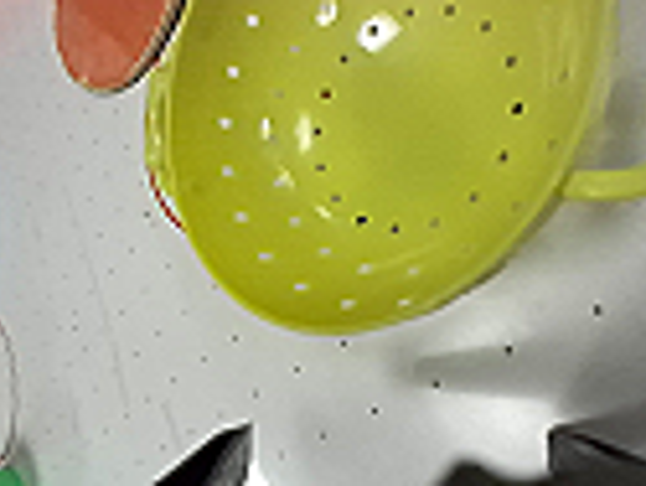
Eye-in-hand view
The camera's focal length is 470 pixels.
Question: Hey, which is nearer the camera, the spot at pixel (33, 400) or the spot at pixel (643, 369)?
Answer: The spot at pixel (643, 369) is in front.

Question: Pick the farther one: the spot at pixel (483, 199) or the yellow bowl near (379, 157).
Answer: The yellow bowl near (379, 157) sits farther back.

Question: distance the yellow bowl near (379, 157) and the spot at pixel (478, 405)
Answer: Roughly 81 mm.

